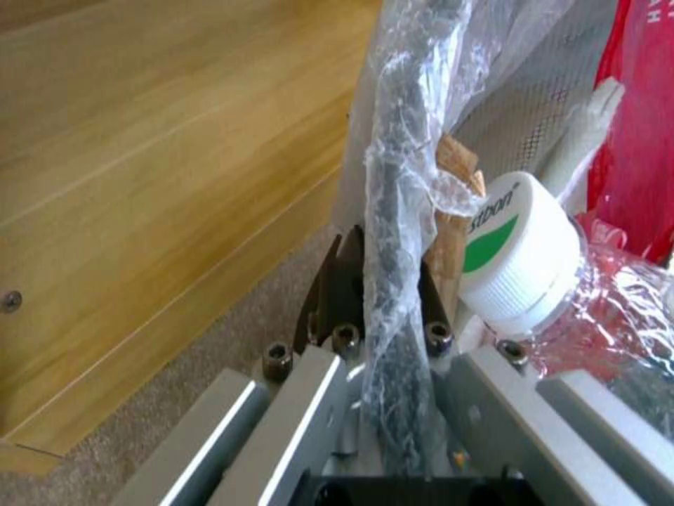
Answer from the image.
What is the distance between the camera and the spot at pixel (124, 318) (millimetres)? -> 258 mm
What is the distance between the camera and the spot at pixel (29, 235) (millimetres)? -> 264 mm
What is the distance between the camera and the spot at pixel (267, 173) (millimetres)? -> 339 mm
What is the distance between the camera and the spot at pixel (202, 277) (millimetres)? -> 286 mm
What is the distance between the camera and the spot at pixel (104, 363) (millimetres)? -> 251 mm
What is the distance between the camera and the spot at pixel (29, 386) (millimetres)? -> 228 mm
